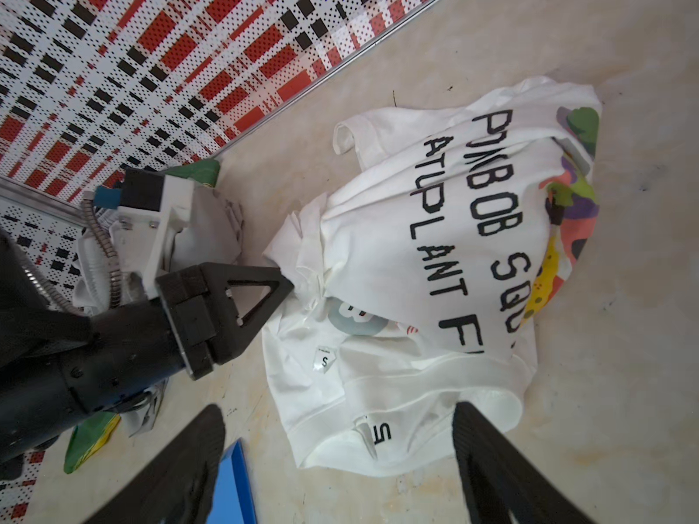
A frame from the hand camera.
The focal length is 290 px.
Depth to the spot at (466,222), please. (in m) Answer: 0.155
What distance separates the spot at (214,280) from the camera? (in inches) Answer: 8.0
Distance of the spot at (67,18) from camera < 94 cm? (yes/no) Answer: yes
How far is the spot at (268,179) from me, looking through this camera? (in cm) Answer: 43.4
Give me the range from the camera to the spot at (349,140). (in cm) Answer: 36.2
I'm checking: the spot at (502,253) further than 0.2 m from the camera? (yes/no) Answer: no
